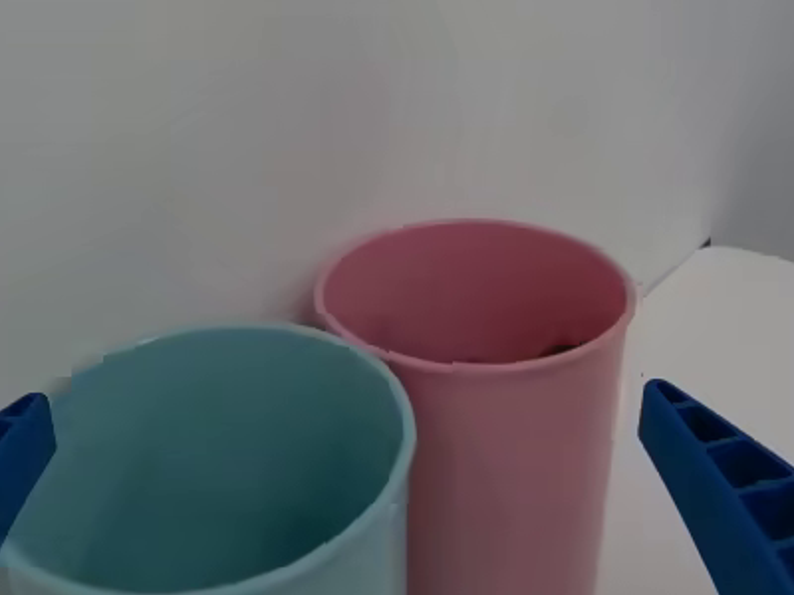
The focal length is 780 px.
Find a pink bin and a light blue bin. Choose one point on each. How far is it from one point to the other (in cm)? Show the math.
Pink bin: pixel (511, 369), depth ≈ 33.5 cm
Light blue bin: pixel (193, 532), depth ≈ 38.9 cm
Offset across the image ≈ 17.5 cm
Depth offset = 38.9 - 33.5 = 5.4 cm
Straight-line distance = √(offset across the image² + depth offset²) = √(17.5² + 5.4²) = 18.3 cm
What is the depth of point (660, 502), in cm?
55.3
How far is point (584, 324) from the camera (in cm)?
44.6
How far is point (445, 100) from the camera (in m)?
0.498
